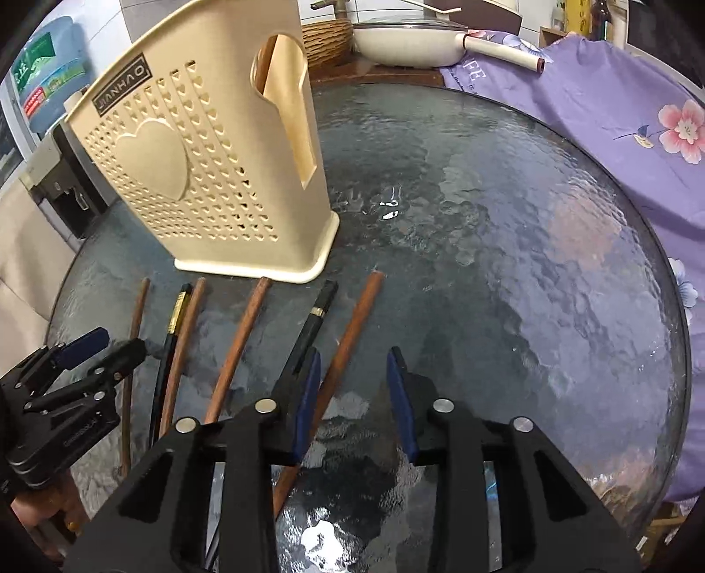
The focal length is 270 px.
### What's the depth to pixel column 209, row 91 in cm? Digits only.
6.6

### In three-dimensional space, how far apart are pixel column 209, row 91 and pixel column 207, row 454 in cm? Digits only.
11.7

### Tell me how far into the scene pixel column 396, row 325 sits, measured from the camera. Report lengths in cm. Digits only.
14.2

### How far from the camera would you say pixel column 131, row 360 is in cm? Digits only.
12.8

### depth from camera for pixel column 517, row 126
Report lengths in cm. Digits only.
26.9

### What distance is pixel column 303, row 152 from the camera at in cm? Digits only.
12.1

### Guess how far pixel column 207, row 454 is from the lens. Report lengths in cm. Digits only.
6.1

